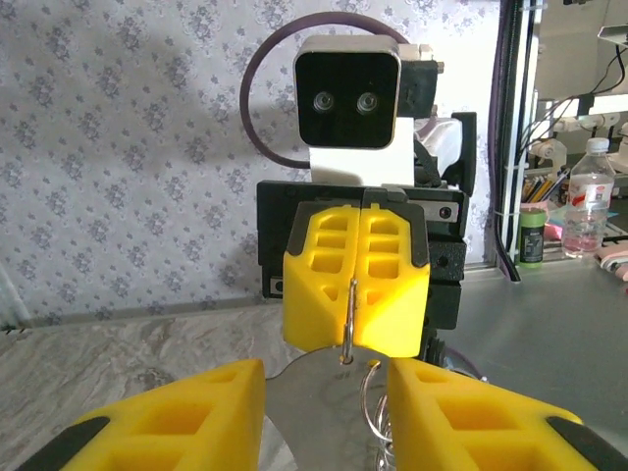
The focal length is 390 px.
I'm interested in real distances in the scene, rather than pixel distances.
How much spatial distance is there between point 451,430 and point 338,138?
13.0 centimetres

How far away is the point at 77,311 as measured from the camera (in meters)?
0.83

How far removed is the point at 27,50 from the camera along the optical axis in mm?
613

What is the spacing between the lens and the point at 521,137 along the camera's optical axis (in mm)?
633

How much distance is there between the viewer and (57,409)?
0.56 m

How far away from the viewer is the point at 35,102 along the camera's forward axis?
0.65 meters

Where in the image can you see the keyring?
[350,312]

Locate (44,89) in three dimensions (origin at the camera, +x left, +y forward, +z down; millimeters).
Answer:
(460, 638, -245)

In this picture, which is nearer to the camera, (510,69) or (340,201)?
(340,201)

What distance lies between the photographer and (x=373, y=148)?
0.554 ft

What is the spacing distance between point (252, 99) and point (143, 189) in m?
0.27

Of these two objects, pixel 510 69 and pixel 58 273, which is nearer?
pixel 510 69

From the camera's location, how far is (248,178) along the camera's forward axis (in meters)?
0.71

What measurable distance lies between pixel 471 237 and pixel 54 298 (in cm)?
87.9

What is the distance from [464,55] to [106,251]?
753mm

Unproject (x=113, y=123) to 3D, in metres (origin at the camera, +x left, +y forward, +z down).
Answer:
(0.356, 0.662, -0.196)

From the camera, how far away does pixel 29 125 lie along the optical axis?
66.2 cm

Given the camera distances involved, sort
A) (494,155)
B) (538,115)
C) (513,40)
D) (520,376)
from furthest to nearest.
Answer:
1. (494,155)
2. (538,115)
3. (513,40)
4. (520,376)
